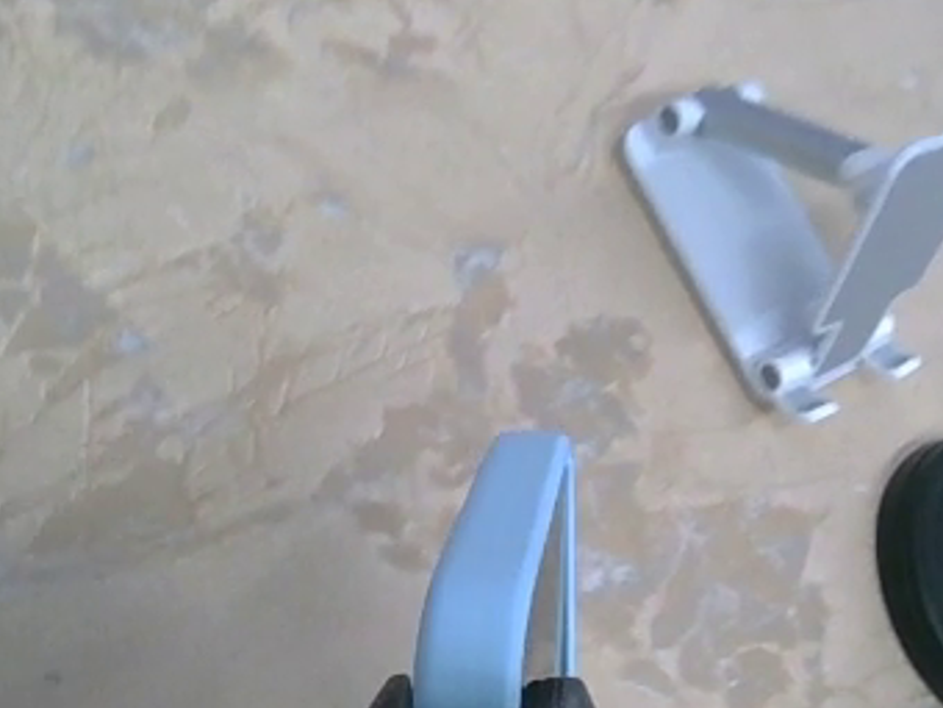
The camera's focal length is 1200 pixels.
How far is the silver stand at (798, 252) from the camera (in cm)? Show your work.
Real span: about 9.4 cm
Endpoints: (779, 412), (815, 123)
Apparent span = sqrt((815 - 779)^2 + (412 - 123)^2) = 291 px
Depth = focal length * real span / apparent span = 1200 * 9.4 / 291 = 38.8 cm
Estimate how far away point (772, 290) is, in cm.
42.1
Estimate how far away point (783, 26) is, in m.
0.486
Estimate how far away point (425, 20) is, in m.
0.390
